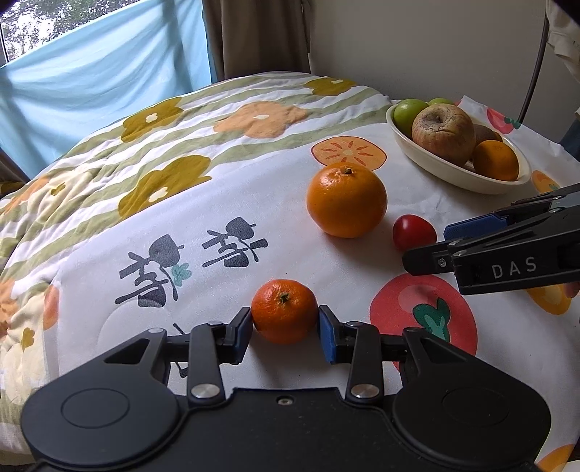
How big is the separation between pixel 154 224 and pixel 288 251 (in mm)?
132

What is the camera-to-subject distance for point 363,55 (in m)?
0.953

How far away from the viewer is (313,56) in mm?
1202

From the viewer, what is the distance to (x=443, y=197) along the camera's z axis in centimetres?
23.2

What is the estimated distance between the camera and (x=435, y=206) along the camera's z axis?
225mm

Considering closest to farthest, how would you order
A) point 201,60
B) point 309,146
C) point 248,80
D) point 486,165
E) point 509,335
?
point 509,335, point 486,165, point 309,146, point 248,80, point 201,60

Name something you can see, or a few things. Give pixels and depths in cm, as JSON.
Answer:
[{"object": "red cherry tomato", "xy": [414, 231], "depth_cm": 17.9}, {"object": "small mandarin", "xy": [285, 311], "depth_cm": 13.5}]

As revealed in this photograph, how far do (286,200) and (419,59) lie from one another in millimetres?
1005

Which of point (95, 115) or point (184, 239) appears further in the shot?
point (95, 115)

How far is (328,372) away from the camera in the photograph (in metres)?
0.145

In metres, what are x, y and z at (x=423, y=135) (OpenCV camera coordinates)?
(0.135, -0.114, 0.222)

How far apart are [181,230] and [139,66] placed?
4.475 feet

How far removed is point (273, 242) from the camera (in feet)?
0.687

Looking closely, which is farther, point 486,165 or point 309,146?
point 309,146

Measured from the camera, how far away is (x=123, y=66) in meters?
0.934

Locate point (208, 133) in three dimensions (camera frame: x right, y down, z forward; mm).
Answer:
(-226, -348, 722)

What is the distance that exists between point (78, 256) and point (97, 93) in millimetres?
1305

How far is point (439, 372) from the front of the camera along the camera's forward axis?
63 mm
